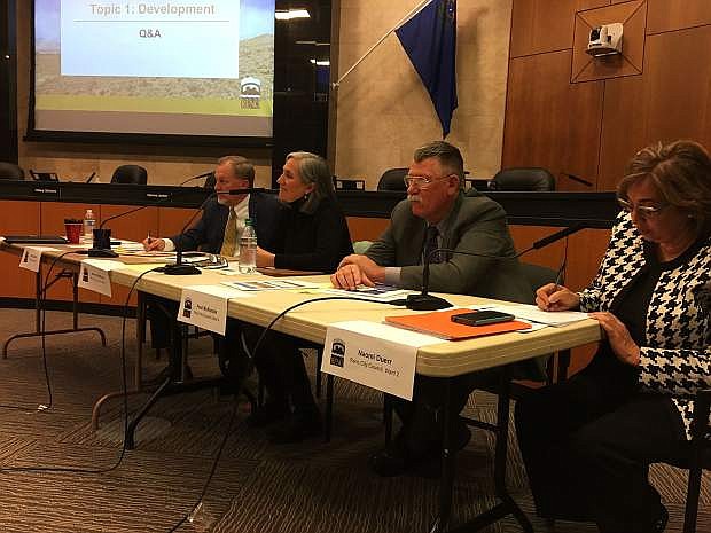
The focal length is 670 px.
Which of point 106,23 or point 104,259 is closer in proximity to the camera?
point 104,259

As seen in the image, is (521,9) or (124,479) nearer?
(124,479)

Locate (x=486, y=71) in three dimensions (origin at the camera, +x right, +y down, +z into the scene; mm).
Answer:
(1162, -1725, 5918)

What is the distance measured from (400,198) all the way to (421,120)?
2.35 meters

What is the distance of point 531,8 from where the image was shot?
561 cm

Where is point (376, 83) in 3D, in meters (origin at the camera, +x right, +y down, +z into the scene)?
(0.20, -1.69, 6.16)

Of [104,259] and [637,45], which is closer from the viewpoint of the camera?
[104,259]

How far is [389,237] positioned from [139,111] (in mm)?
4579

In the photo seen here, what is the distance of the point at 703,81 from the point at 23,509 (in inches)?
187

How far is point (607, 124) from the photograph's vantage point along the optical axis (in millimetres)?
5199

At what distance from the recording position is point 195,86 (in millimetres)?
6078

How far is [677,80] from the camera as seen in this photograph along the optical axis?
477 centimetres

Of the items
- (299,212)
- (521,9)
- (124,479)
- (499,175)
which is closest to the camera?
(124,479)

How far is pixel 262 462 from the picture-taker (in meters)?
2.27

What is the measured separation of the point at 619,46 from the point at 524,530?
4.37 m

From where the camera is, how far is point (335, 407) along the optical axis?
9.55ft

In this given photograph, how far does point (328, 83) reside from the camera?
5879mm

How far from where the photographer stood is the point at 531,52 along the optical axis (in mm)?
5629

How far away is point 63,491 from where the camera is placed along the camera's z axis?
199cm

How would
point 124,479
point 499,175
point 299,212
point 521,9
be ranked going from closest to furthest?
point 124,479
point 299,212
point 499,175
point 521,9

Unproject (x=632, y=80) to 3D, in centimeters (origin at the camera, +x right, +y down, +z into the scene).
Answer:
(209, -140, 504)

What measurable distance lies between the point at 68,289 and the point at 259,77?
8.24 feet

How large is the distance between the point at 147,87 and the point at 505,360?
5697mm
